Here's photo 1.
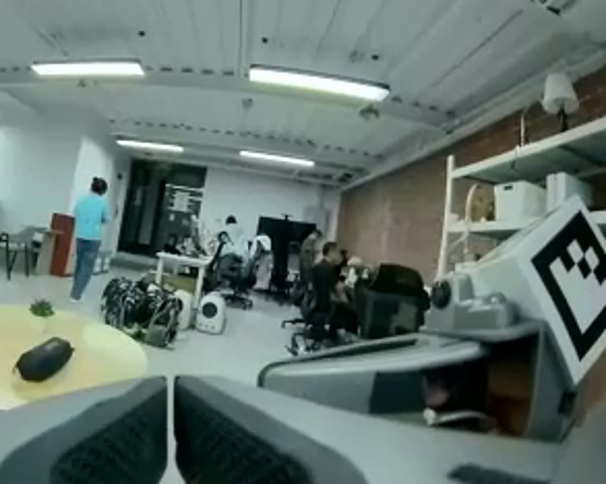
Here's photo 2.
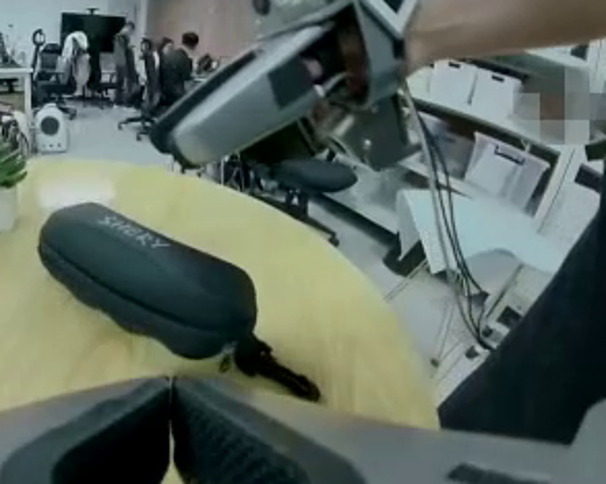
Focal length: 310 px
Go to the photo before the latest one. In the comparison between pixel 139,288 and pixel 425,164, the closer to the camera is pixel 139,288.
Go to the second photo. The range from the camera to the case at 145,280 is 0.14 metres.
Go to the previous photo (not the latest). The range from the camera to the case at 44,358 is 0.43 metres.
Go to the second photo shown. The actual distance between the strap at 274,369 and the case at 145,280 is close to 0.10 metres.
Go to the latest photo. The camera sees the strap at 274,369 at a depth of 0.19 metres.
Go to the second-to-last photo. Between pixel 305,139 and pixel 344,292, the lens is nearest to pixel 344,292.
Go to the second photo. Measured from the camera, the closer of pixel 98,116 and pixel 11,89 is pixel 11,89.
